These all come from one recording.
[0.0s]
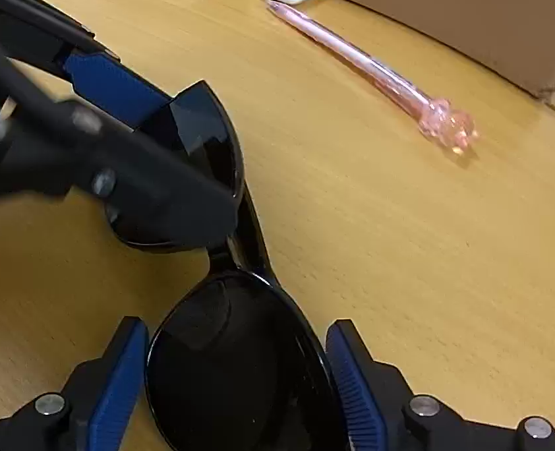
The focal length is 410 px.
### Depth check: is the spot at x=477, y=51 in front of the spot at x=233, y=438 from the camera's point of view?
nope

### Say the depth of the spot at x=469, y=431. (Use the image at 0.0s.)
roughly 7.2 centimetres

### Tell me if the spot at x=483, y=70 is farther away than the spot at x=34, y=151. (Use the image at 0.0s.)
yep

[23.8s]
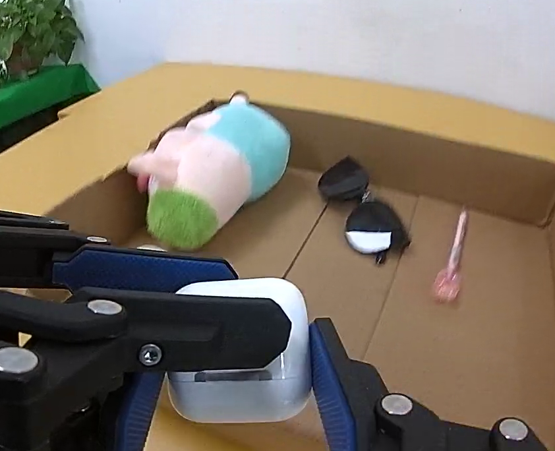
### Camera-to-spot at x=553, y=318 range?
roughly 29.9 centimetres

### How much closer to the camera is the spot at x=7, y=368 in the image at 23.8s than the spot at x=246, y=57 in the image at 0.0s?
16.9 centimetres

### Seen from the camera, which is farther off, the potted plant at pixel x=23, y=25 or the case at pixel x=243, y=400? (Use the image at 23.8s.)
the potted plant

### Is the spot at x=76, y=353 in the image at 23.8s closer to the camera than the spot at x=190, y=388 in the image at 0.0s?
yep

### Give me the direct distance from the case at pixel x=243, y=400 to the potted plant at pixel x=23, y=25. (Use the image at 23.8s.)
roughly 125.6 centimetres

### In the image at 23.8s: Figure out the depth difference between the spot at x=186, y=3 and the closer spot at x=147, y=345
roughly 83.0 centimetres

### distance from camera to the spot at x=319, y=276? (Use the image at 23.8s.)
roughly 35.4 centimetres

